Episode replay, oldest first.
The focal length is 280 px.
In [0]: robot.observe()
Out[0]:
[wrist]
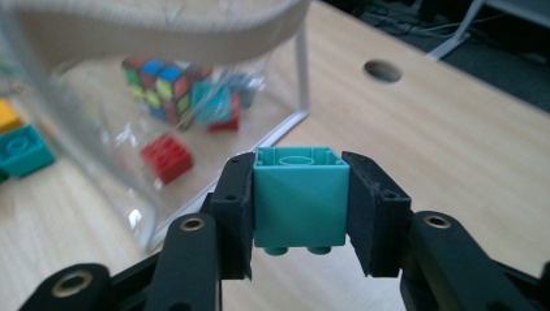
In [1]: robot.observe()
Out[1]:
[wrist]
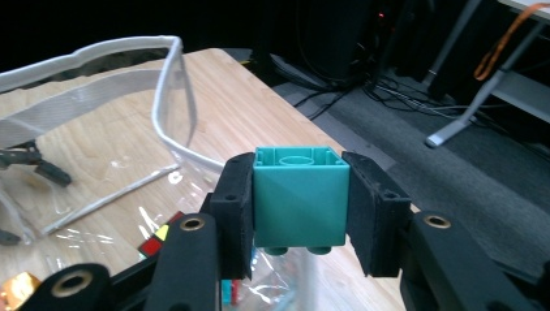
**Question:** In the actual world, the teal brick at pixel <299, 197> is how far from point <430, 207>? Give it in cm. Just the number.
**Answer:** 139.3

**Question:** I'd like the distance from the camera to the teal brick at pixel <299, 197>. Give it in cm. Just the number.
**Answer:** 8.8

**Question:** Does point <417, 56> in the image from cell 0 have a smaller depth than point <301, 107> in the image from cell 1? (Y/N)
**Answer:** Y

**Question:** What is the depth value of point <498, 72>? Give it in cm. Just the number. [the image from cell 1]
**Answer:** 148.0

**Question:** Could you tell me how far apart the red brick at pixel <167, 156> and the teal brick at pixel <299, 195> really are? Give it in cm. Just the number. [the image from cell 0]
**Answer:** 17.5

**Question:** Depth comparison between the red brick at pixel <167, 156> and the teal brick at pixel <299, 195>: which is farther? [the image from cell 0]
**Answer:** red brick

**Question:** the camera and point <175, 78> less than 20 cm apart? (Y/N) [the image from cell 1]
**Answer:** N

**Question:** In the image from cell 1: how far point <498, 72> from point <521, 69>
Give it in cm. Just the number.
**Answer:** 14.4

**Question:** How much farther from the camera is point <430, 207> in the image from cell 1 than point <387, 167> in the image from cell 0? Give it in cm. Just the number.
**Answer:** 100.5

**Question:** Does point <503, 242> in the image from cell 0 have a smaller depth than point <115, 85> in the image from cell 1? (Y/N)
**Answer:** Y

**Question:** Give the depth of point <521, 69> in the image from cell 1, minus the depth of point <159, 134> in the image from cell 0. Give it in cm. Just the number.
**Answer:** 123.1

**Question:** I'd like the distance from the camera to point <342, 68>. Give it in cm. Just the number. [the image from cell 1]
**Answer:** 167.0

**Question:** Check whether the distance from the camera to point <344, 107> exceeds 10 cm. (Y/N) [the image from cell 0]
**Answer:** Y

